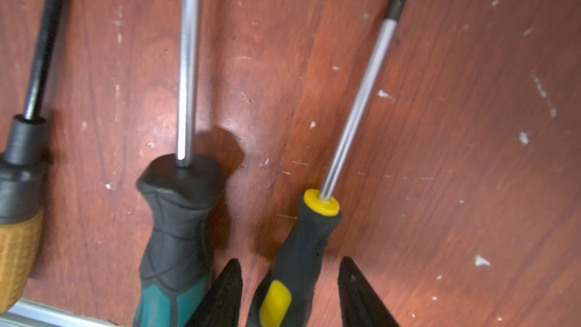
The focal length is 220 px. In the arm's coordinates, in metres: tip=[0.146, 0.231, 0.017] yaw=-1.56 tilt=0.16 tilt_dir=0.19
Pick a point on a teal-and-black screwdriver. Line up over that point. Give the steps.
Teal-and-black screwdriver: pixel (176, 224)
Spot straight below the gripper: (295, 273)
Offset right in the picture ≈ -0.041 m
Offset up in the picture ≈ 0.030 m
Picture right, in the arm's axes = (cos(yaw), sin(yaw)) = (cos(-1.56), sin(-1.56)) = (0.011, -1.000)
Picture up, in the arm's axes = (-sin(yaw), cos(yaw)) = (1.000, 0.011)
Move = offset right · picture right + offset up · picture up = -0.041 · (0.011, -1.000) + 0.030 · (1.000, 0.011) = (0.030, 0.041) m
Goal = tip + move = (0.146, 0.231) + (0.030, 0.041) = (0.176, 0.272) m
Distance to move = √(0.030² + 0.041²) = 0.051 m
Lined up before the move (within 0.02 m)? 0.051 ≥ 0.02, so no
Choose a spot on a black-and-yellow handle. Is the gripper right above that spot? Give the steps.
Black-and-yellow handle: pixel (315, 224)
Spot straight below the gripper: (295, 273)
Offset right in the picture ≈ 0.007 m
Offset up in the picture ≈ 0.025 m
Picture right, in the arm's axes = (cos(yaw), sin(yaw)) = (cos(-1.56), sin(-1.56)) = (0.011, -1.000)
Picture up, in the arm's axes = (-sin(yaw), cos(yaw)) = (1.000, 0.011)
Move = offset right · picture right + offset up · picture up = 0.007 · (0.011, -1.000) + 0.025 · (1.000, 0.011) = (0.025, -0.007) m
Goal = tip + move = (0.146, 0.231) + (0.025, -0.007) = (0.171, 0.224) m
Distance to move = √(0.025² + (-0.007)²) = 0.026 m
Lined up (within 0.02 m)? 0.026 ≥ 0.02, so no
